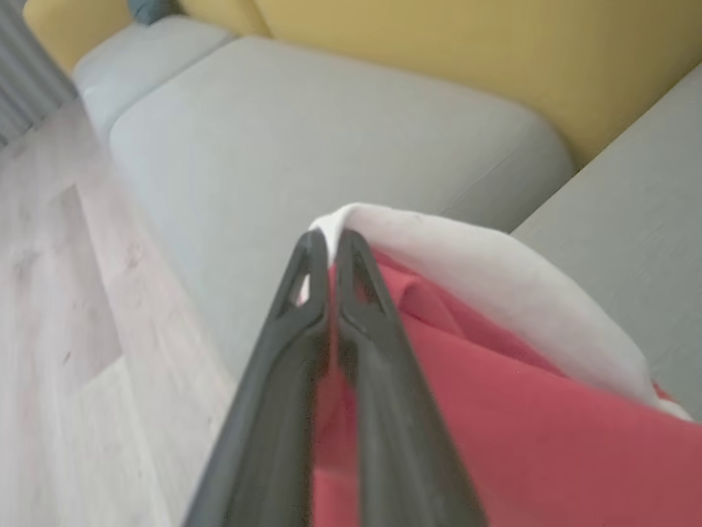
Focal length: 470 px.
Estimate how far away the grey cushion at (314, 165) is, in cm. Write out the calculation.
True size ~ 57.3 cm
Edges: (162, 246), (461, 87)
Size in pixels = sqrt((461 - 162)**2 + (246 - 87)**2) = 339 px
Distance = focal length * true size / size in pixels = 470 * 57.3 / 339 = 79.4 cm
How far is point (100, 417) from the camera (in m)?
1.029
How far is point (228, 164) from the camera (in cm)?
83.8
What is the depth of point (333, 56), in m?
1.076
